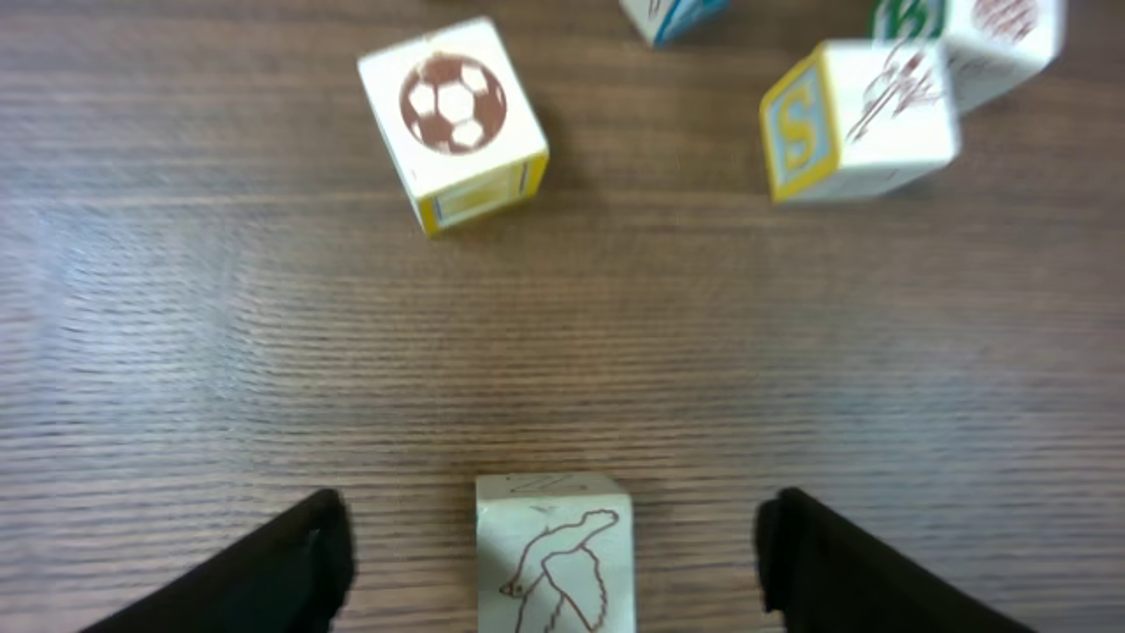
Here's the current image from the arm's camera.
How wide does the J-marked cube @ (459, 125) measure, in centimetres? Tell me briefly.
The estimated width of the J-marked cube @ (459, 125) is 2.9 centimeters.
Please report the distance between the lens and the J-marked cube @ (459, 125). Use centimetres. Tell me briefly.
The J-marked cube @ (459, 125) sits 11.4 centimeters from the camera.
